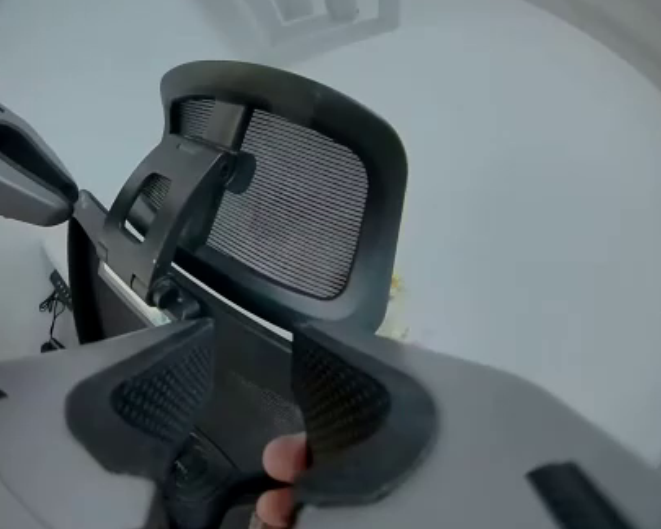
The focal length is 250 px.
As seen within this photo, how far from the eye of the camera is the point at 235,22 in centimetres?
52.9

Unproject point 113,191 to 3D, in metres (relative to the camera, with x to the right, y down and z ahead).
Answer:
(-0.580, -0.173, 0.477)

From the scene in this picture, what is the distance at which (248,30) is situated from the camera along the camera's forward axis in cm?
60.2

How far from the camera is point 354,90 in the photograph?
75.3 cm

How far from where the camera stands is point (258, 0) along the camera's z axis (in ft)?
1.80

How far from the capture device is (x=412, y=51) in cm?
70.9

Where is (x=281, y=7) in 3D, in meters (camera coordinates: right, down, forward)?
(-0.125, -1.020, 0.648)

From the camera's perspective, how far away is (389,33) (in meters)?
0.70

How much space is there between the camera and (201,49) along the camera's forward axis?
0.49m

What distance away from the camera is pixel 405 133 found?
0.76 m

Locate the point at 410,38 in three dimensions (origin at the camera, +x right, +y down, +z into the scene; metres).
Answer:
(0.363, -0.800, 0.700)

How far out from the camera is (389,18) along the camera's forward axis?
64.6 cm
